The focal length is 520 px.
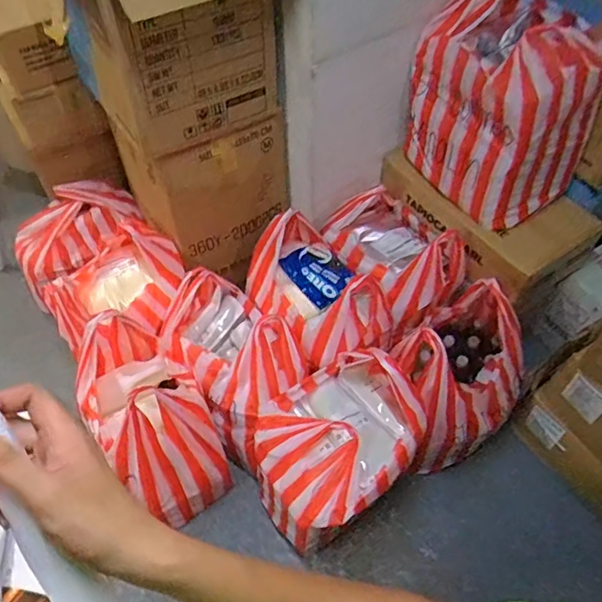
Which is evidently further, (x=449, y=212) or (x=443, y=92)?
(x=449, y=212)

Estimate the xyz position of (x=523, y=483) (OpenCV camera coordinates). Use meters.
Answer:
(0.661, 0.547, 1.547)

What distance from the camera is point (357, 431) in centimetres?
122.5

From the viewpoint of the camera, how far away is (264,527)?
143.8 centimetres

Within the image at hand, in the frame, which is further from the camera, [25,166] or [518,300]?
[25,166]

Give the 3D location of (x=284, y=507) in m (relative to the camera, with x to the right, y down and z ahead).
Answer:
(-0.039, 0.491, 1.206)

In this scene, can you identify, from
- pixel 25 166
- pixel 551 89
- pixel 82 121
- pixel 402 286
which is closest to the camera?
pixel 551 89

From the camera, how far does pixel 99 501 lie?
0.300 m

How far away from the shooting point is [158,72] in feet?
3.801

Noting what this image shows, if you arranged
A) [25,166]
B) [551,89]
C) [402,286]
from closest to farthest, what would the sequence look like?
[551,89]
[402,286]
[25,166]

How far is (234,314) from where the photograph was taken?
1495 mm

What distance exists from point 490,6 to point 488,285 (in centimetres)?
64.1

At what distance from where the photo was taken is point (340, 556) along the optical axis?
1.392 m

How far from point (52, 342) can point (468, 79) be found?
1.478 metres

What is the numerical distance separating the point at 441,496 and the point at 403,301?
0.573m

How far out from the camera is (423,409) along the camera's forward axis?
1.212 metres

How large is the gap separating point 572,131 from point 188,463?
3.995 ft

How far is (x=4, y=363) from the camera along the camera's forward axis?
1.724m

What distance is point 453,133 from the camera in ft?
4.390

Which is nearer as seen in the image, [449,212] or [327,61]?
[327,61]

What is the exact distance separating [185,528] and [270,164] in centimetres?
104.7

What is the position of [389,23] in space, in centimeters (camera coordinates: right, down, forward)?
(20.6, -64.8, 127.6)

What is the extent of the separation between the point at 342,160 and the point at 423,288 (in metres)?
0.410
